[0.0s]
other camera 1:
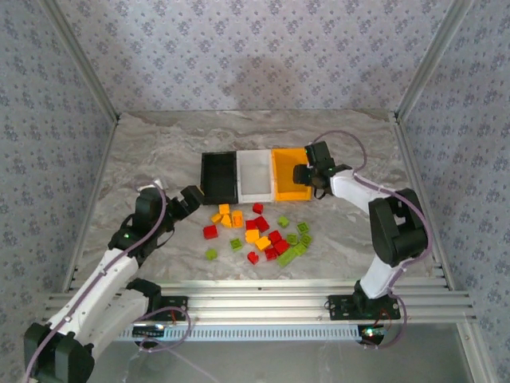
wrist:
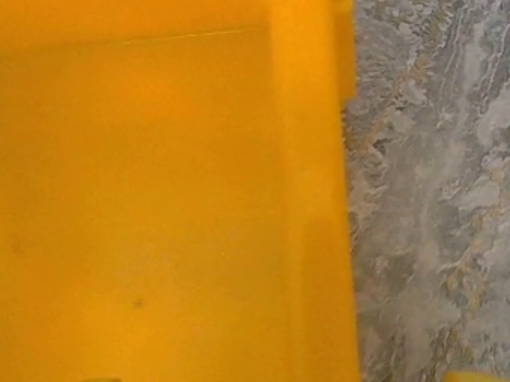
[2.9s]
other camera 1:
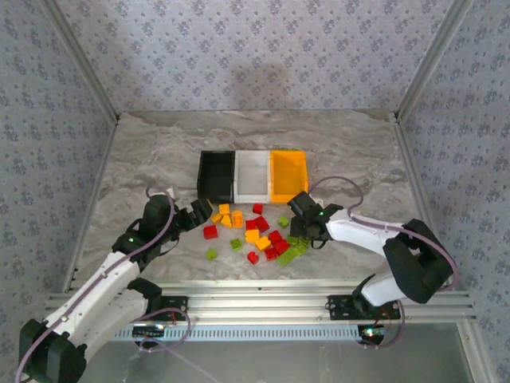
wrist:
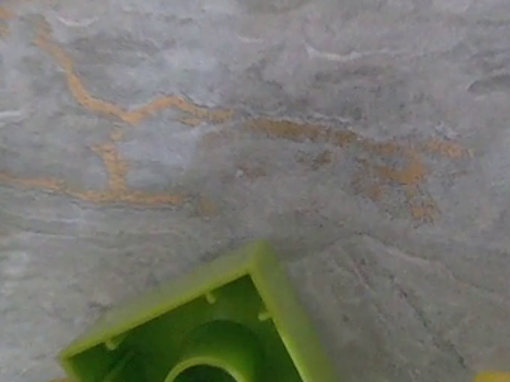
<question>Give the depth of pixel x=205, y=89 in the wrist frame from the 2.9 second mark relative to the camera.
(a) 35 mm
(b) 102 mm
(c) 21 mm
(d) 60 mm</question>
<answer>b</answer>
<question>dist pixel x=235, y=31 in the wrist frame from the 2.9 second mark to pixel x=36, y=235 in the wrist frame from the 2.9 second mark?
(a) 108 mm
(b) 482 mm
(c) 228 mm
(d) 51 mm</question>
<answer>d</answer>
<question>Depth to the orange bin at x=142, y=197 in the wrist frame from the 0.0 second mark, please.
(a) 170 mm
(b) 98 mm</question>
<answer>a</answer>
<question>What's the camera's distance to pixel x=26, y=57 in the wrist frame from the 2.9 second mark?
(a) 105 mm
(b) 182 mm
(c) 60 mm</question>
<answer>a</answer>
